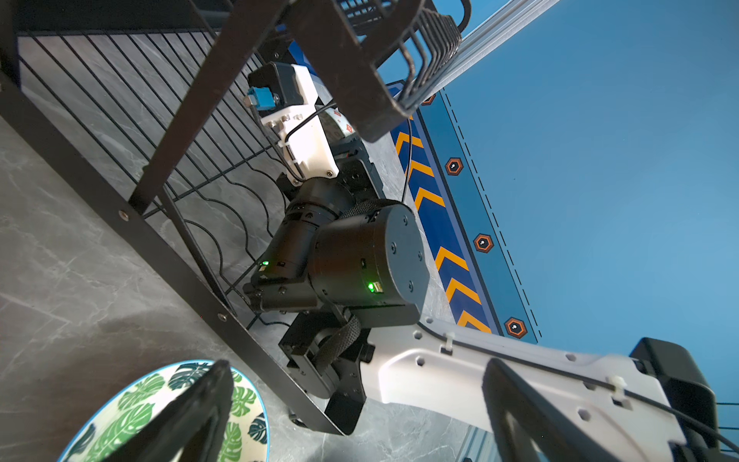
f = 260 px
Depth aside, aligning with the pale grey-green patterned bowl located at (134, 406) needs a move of 0.15 m left and 0.09 m down.
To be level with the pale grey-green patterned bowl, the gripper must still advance 0.04 m.
